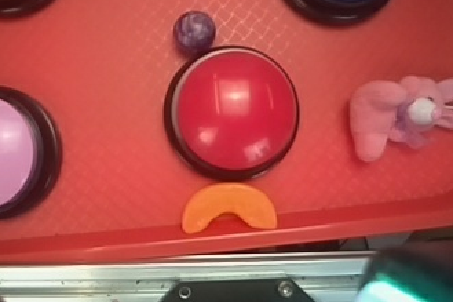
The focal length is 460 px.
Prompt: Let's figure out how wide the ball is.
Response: roughly 2.6 cm

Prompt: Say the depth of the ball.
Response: It's 27.7 cm away.

